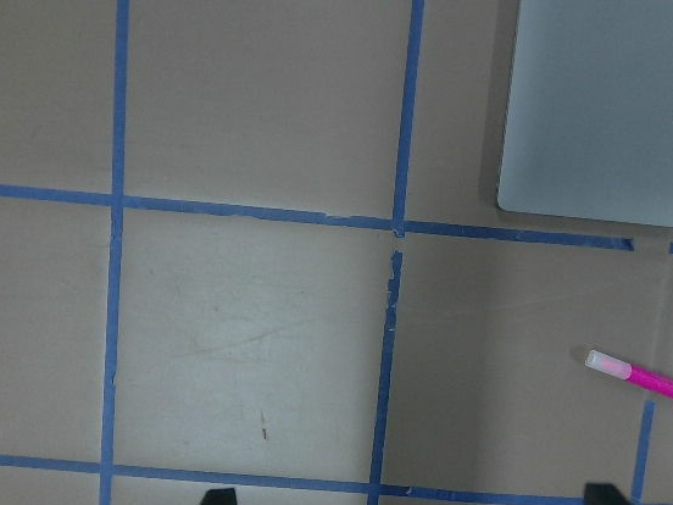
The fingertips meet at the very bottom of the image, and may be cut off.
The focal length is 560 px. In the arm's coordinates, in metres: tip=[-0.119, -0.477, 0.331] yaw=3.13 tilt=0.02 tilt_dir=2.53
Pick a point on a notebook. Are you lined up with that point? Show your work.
Notebook: pixel (629, 112)
Where the gripper would land: (371, 316)
Gap right in the picture ≈ 0.216 m
Gap up in the picture ≈ 0.169 m
Picture right, in the arm's axes = (cos(yaw), sin(yaw)) = (cos(3.13), sin(3.13)) = (-1.000, 0.012)
Picture up, in the arm's axes = (-sin(yaw), cos(yaw)) = (-0.012, -1.000)
Move = gap right · picture right + gap up · picture up = 0.216 · (-1.000, 0.012) + 0.169 · (-0.012, -1.000) = (-0.218, -0.166) m
Goal = tip + move = (-0.119, -0.477) + (-0.218, -0.166) = (-0.337, -0.643) m
Distance to move = √((-0.218)² + (-0.166)²) = 0.274 m
Lined up (within 0.02 m)? 0.274 ≥ 0.02, so no
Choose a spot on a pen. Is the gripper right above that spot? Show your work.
Pen: pixel (601, 362)
Where the gripper would land: (371, 316)
Gap right in the picture ≈ 0.203 m
Gap up in the picture ≈ -0.045 m
Picture right, in the arm's axes = (cos(yaw), sin(yaw)) = (cos(3.13), sin(3.13)) = (-1.000, 0.012)
Picture up, in the arm's axes = (-sin(yaw), cos(yaw)) = (-0.012, -1.000)
Move = gap right · picture right + gap up · picture up = 0.203 · (-1.000, 0.012) + (-0.045) · (-0.012, -1.000) = (-0.202, 0.047) m
Goal = tip + move = (-0.119, -0.477) + (-0.202, 0.047) = (-0.321, -0.430) m
Distance to move = √((-0.202)² + 0.047²) = 0.207 m
Lined up (within 0.02 m)? 0.207 ≥ 0.02, so no
